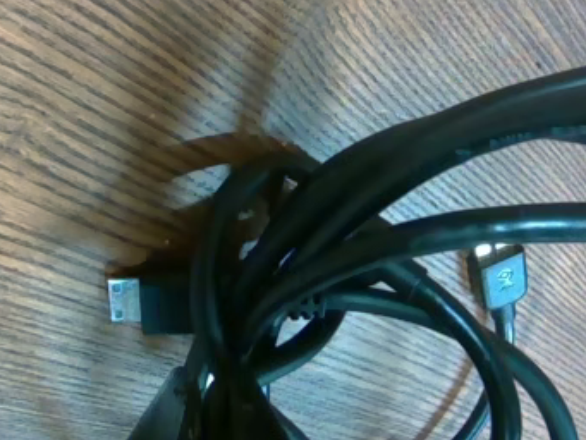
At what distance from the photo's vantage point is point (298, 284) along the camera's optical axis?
0.098m

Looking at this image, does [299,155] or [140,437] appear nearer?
[140,437]

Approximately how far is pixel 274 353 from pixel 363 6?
0.243 feet

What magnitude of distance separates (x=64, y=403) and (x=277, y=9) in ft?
0.321

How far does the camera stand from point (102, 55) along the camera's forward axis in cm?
9.3

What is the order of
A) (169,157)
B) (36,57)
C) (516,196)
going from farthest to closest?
(516,196), (169,157), (36,57)

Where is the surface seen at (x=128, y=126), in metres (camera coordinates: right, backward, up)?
(-0.031, -0.101, 0.018)

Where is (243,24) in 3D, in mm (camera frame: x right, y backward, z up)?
(-10, -104, 37)

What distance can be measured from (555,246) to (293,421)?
0.351ft

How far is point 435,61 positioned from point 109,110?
7.7 centimetres

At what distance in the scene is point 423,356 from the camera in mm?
191

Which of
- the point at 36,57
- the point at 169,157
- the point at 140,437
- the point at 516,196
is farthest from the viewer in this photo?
the point at 516,196

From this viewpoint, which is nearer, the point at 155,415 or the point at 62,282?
the point at 155,415

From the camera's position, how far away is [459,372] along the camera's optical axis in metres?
0.209

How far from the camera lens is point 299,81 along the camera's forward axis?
0.383 feet

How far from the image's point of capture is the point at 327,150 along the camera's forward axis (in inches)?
5.09

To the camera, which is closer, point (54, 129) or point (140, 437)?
point (140, 437)

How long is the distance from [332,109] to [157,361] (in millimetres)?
72

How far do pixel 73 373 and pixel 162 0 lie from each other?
82mm

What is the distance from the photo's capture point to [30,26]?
8.4 cm

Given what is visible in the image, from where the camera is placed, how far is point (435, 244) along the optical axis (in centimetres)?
8.7

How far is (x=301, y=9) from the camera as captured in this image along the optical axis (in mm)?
109

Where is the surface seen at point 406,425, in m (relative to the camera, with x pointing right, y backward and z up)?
(0.039, -0.208, -0.073)
